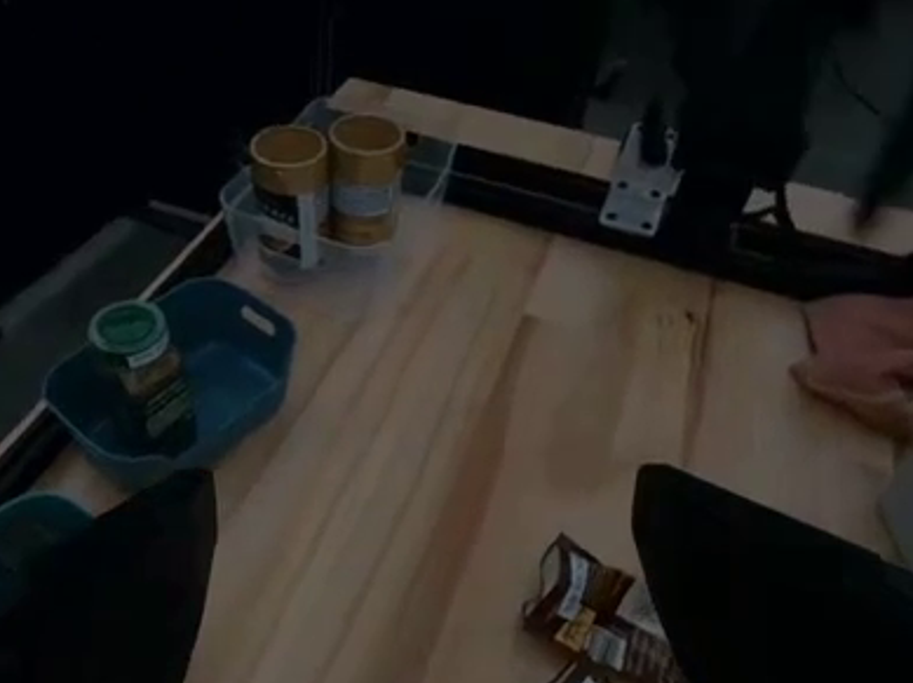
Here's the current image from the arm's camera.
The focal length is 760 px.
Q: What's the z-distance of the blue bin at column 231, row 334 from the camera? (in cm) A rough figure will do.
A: roughly 56 centimeters
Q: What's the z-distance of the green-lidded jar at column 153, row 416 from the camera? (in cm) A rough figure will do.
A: roughly 47 centimeters
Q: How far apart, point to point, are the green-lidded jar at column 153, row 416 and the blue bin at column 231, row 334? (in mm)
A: roughly 116 millimeters
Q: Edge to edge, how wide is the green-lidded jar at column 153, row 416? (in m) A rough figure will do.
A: roughly 0.04 meters
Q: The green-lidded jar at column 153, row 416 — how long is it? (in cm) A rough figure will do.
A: roughly 10 centimeters
